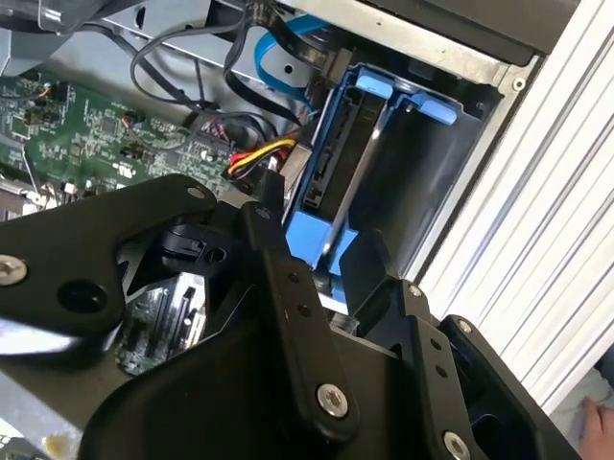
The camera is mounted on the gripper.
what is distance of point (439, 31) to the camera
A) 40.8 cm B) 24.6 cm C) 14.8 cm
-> C
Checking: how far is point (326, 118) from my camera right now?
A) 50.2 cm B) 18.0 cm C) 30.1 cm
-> B
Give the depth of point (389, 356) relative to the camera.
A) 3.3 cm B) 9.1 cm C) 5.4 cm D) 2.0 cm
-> B
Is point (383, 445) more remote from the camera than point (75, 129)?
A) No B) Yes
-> A
